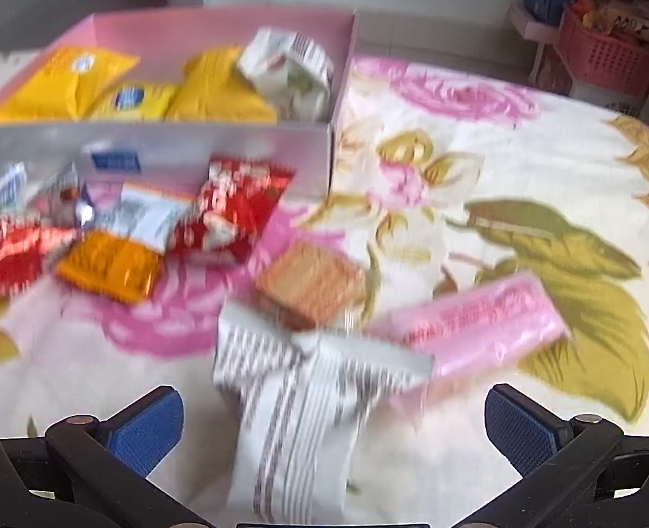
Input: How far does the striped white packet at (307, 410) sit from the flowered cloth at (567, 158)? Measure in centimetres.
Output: 27.9 cm
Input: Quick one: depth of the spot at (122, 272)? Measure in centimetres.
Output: 22.0 cm
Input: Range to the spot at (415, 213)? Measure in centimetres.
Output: 26.9 cm
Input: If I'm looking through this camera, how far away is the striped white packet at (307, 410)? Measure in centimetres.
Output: 14.4 cm
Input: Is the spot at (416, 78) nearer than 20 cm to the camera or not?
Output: No
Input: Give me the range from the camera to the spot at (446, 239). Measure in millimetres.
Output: 257 mm
